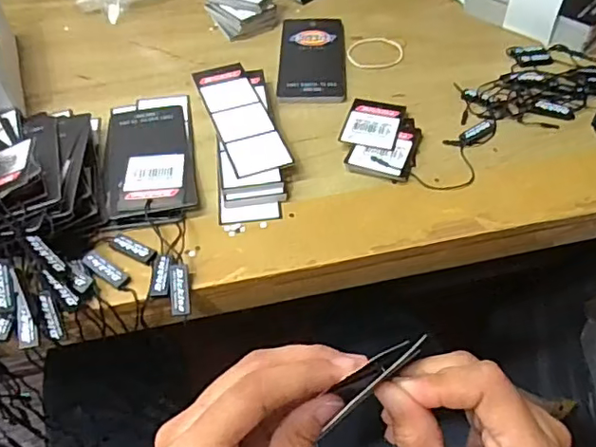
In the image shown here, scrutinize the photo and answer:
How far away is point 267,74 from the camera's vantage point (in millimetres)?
424

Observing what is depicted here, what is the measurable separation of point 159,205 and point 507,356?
2.991 ft

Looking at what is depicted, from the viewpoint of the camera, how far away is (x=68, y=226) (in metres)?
0.318

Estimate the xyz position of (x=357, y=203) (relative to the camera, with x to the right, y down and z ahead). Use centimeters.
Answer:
(3.7, -1.2, 34.2)

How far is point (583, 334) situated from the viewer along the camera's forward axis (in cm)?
77.6

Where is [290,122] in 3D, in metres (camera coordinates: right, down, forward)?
(-0.004, -0.070, 0.395)

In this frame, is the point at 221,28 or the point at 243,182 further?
the point at 221,28

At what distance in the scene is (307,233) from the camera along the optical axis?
1.082 feet

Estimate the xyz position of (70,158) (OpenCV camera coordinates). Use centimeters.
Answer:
(-13.5, -3.8, 34.5)

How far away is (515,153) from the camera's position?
0.366 m

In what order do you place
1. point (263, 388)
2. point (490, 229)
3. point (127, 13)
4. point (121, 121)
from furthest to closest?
point (127, 13), point (121, 121), point (490, 229), point (263, 388)

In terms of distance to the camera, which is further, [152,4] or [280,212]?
[152,4]

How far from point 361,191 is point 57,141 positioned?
19.0 cm

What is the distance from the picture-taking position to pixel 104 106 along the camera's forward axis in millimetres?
417

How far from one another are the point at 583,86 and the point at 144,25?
359mm

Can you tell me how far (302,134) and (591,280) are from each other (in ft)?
2.282

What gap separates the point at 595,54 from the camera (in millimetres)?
436

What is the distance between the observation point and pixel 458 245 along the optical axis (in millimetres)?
329

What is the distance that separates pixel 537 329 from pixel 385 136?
764 millimetres

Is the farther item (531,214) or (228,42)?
(228,42)

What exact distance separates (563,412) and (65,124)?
23.87 inches

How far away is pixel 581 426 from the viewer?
804mm

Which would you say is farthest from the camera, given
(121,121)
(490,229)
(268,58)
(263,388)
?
(268,58)
